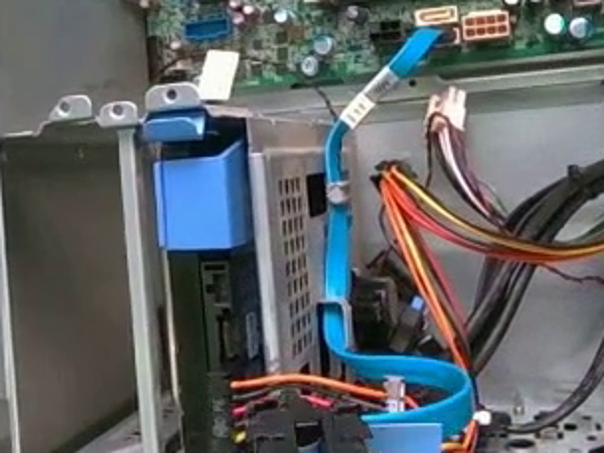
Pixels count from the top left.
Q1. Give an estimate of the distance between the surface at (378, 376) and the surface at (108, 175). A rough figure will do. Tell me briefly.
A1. Close to 16 centimeters.

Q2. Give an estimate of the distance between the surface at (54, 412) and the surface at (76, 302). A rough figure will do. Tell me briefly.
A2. Close to 4 centimeters.

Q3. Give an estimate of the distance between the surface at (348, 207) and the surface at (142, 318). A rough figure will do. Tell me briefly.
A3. Close to 10 centimeters.

